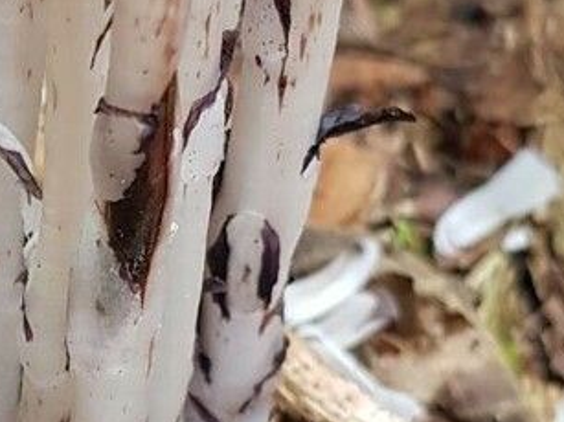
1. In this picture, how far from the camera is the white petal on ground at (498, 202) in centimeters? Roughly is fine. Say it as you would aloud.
thirty centimetres
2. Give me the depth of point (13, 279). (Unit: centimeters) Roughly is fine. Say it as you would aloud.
twenty centimetres
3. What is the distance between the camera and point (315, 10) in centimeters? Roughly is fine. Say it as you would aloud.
twenty centimetres
